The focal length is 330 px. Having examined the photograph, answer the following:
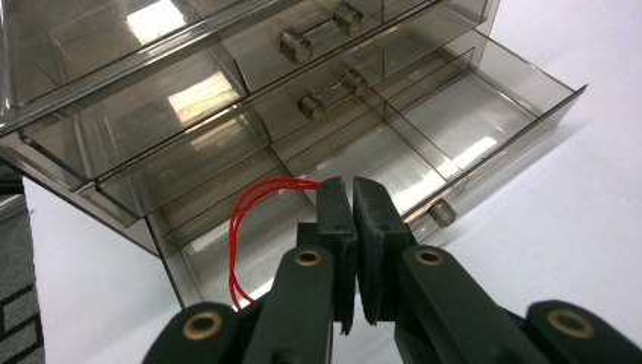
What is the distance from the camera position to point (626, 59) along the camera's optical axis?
0.707 feet

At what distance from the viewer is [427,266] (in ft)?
0.220

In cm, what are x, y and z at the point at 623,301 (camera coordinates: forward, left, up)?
(14.4, -13.3, -5.2)

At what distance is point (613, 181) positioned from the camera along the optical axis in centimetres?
17.3

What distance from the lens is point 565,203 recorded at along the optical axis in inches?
6.69

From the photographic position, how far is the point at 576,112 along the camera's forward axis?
7.81 inches

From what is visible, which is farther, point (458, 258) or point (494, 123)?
point (494, 123)

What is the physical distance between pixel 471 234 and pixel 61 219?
24.7 cm

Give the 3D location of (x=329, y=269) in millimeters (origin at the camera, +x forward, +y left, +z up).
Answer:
(68, -2, -18)

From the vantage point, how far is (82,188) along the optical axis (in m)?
0.127

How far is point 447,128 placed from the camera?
0.672 ft

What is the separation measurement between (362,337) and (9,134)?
0.152 metres

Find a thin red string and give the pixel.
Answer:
(253, 202)

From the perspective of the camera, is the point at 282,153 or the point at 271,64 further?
the point at 282,153

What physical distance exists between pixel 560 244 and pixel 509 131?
0.237 ft

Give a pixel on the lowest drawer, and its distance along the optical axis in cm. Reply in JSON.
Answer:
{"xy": [424, 144], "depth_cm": 19.9}

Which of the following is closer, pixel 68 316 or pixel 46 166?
pixel 46 166

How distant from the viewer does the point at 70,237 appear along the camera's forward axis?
20.1 centimetres

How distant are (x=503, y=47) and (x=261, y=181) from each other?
16.4 centimetres
